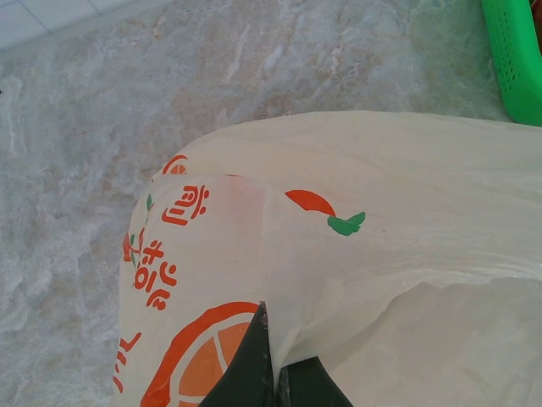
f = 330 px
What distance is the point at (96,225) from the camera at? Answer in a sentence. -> The distance between the lens and the point at (96,225) is 0.371 metres.
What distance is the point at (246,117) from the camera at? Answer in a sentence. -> The distance between the lens and the point at (246,117) is 0.367 metres.
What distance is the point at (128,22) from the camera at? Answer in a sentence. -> The distance between the lens and the point at (128,22) is 0.417 metres.
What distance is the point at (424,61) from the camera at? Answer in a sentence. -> The distance between the lens and the point at (424,61) is 0.348 metres.
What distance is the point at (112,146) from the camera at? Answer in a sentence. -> The distance between the lens and the point at (112,146) is 0.387 metres.
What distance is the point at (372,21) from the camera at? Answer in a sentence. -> The distance between the lens and the point at (372,21) is 0.366 metres.
